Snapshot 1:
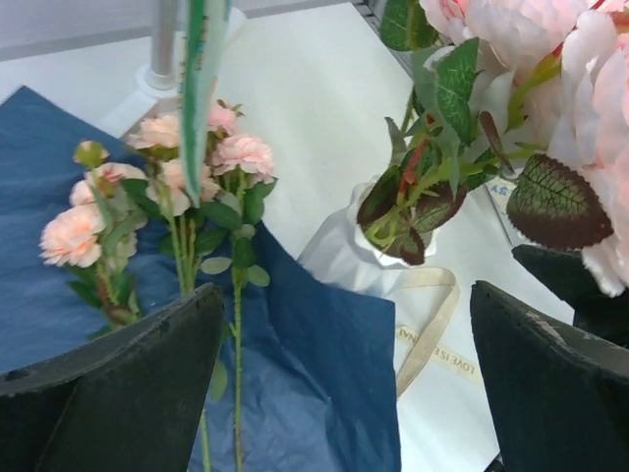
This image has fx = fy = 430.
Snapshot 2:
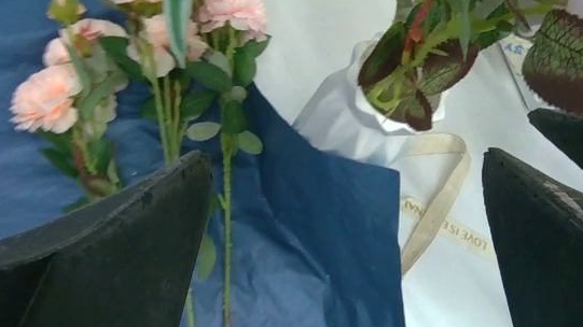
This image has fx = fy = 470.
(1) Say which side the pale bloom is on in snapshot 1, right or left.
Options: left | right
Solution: left
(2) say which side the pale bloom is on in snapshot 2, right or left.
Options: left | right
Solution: left
